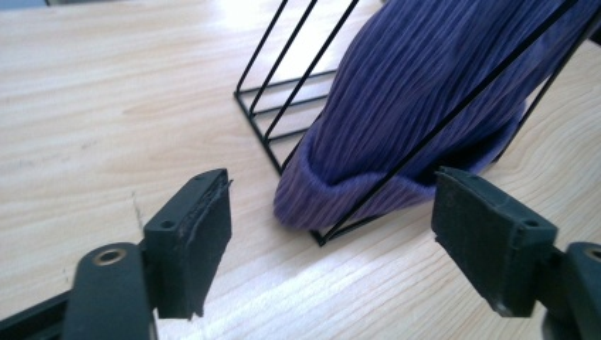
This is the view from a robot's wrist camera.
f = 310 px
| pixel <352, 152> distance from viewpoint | 6.1 in |
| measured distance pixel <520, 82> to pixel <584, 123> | 10.2 in |
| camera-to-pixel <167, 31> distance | 12.7 in |
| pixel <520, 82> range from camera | 6.5 in |
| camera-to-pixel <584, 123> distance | 13.2 in |
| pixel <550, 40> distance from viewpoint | 5.8 in |
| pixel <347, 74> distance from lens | 5.3 in |
